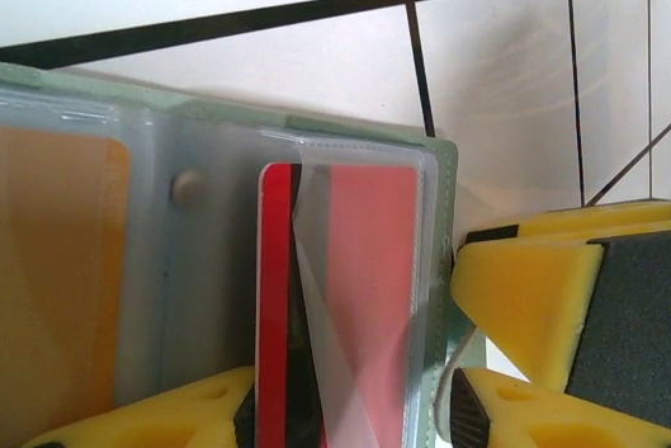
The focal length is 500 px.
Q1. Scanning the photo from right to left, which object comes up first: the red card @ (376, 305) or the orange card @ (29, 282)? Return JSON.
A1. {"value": "the red card"}

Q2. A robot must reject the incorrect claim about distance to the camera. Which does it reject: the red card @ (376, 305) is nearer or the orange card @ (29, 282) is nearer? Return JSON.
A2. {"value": "the red card is nearer"}

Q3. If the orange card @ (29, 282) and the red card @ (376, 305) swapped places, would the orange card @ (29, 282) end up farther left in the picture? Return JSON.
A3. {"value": "no"}

